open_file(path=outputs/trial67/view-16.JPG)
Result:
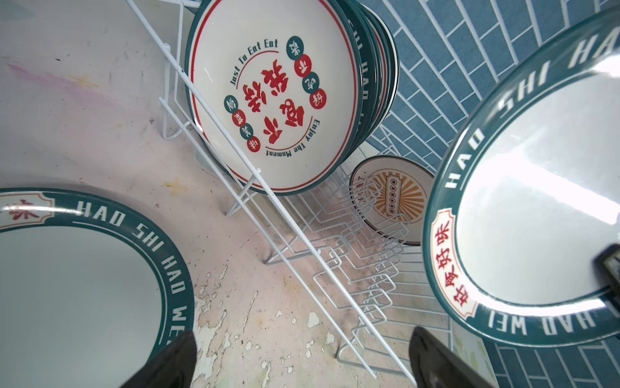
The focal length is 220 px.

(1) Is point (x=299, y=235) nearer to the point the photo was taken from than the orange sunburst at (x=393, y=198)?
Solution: yes
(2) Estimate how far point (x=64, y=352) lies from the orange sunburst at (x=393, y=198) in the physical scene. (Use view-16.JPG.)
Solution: 16.7 in
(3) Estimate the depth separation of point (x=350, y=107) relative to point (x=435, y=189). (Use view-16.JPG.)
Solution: 3.7 in
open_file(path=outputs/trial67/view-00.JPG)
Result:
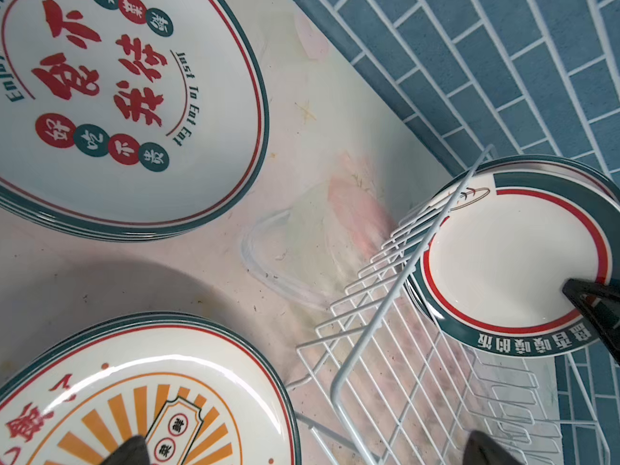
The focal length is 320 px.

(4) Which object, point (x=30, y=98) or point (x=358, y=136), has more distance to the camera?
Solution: point (x=358, y=136)
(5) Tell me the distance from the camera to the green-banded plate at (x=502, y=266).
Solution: 13.4 in
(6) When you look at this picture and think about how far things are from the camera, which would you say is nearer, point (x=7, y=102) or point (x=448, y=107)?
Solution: point (x=7, y=102)
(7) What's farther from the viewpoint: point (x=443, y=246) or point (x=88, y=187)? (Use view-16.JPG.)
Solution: point (x=88, y=187)
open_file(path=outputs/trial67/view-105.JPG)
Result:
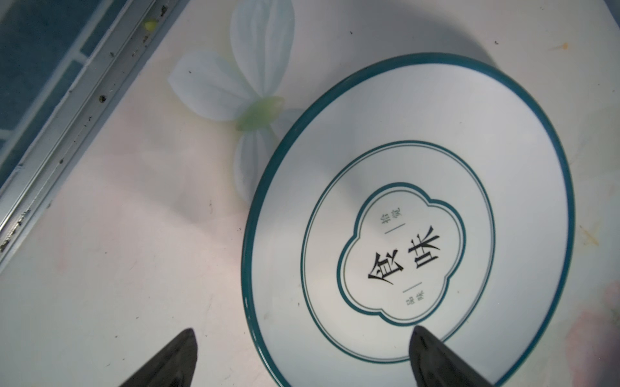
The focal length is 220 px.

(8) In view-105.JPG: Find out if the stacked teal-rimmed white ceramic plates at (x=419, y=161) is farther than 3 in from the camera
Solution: yes
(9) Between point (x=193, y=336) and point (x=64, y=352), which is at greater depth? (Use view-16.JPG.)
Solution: point (x=64, y=352)
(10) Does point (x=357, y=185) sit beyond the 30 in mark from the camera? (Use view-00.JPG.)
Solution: no
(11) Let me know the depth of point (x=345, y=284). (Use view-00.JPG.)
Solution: 13.0 in
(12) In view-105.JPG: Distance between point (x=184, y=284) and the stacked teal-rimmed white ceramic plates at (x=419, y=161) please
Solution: 6.2 in
